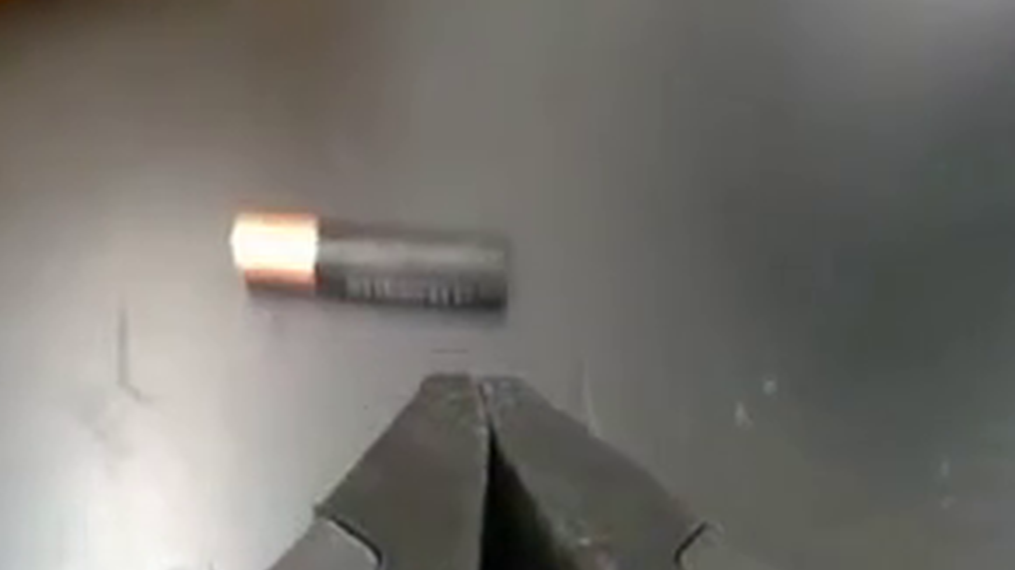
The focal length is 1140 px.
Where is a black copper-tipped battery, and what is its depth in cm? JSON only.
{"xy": [299, 250], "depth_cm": 18.5}
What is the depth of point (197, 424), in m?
0.187
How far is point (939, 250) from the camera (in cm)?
19.0
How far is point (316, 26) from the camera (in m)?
0.213
